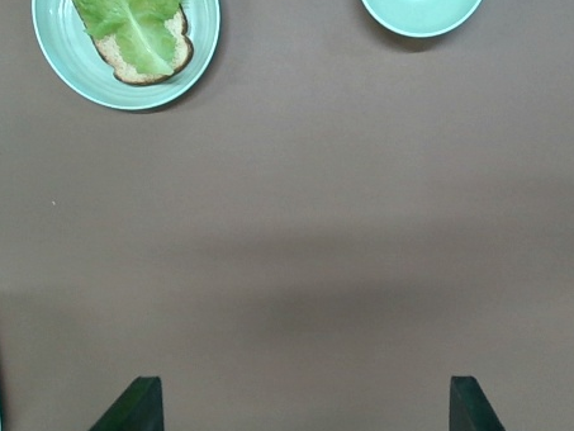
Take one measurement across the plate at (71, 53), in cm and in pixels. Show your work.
Actual span ≈ 20.0 cm
Edge pixels: (32, 12), (219, 12)
Span in pixels = 219 - 32 = 187 px
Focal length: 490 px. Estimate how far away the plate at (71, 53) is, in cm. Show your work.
Distance from the camera = focal length · actual span / span in pixels = 490 · 20.0 / 187 = 52.4 cm
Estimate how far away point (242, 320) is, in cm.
59.9
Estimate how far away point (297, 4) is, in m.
0.544
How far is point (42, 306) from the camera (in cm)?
59.7
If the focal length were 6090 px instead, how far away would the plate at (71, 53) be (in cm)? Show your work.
Distance from the camera = focal length · actual span / span in pixels = 6090 · 20.0 / 187 = 651.3 cm
